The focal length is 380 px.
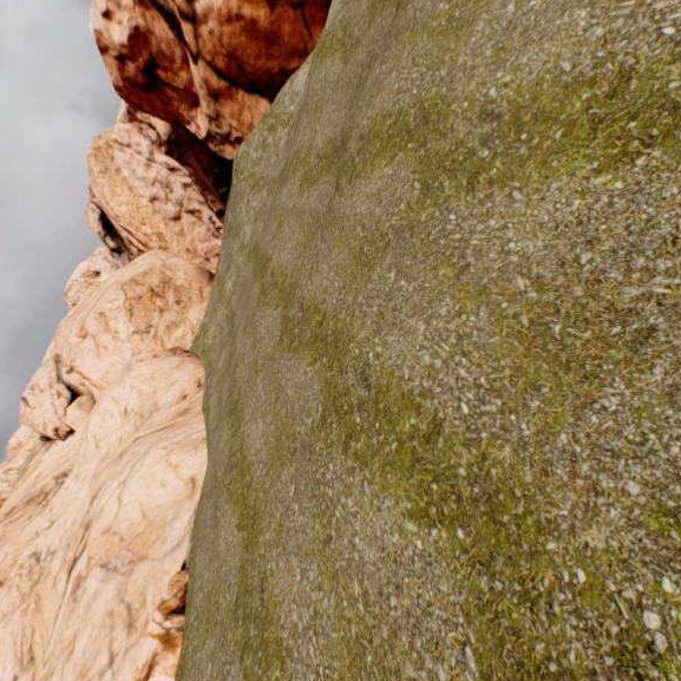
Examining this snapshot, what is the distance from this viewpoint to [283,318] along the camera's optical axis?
787cm

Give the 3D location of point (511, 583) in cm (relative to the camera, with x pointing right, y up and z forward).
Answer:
(109, -156, 252)

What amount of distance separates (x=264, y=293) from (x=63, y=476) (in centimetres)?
2535

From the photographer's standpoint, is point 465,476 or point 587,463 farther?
point 465,476

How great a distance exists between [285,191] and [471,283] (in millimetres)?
9074

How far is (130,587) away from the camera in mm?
9926

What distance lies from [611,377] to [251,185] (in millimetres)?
21115

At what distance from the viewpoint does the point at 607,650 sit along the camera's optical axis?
2015 millimetres

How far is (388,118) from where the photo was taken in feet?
18.5

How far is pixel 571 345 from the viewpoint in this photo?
8.71ft

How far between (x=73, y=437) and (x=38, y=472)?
3.68 m

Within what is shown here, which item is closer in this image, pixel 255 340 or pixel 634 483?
pixel 634 483

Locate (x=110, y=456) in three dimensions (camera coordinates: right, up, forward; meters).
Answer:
(-9.98, -4.97, 16.14)

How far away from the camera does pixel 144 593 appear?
9.67 m

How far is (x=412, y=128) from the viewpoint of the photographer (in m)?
5.03

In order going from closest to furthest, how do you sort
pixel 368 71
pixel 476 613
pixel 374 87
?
pixel 476 613 → pixel 374 87 → pixel 368 71

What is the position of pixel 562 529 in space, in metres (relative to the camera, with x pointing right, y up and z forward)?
(1.33, -1.13, 2.37)

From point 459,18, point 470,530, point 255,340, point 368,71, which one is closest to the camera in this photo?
point 470,530

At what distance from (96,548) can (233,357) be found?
6830 millimetres

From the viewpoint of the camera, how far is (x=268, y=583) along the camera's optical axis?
486 cm

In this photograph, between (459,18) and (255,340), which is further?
(255,340)

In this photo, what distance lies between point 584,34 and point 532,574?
4.25 meters

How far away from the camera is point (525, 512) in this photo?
259 centimetres
